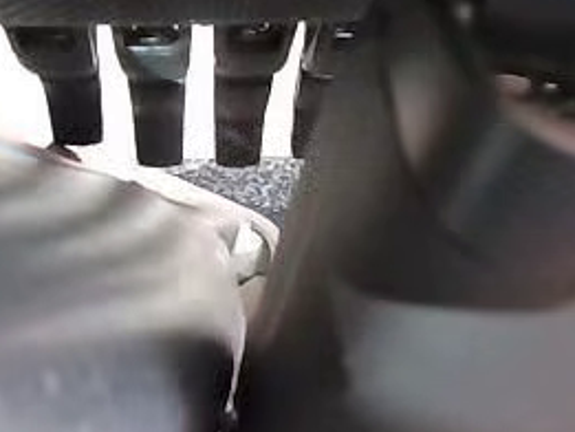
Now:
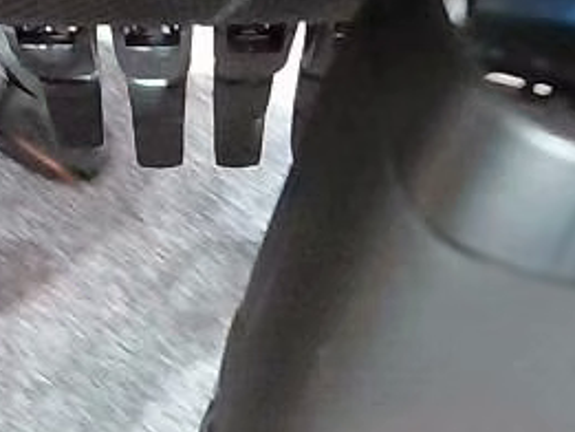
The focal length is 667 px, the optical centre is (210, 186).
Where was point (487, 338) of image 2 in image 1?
moved
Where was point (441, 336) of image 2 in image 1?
moved
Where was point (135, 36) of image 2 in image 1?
on the gripper
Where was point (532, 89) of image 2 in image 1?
on the gripper
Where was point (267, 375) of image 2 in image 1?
on the gripper
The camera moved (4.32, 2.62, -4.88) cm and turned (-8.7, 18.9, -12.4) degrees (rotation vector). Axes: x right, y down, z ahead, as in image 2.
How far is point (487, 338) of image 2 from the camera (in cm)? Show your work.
Same point in image 1: it moved, so can't triangulate
Depth ≈ 6.0 cm
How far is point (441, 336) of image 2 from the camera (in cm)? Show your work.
Same point in image 1: it moved, so can't triangulate
Depth ≈ 6.2 cm
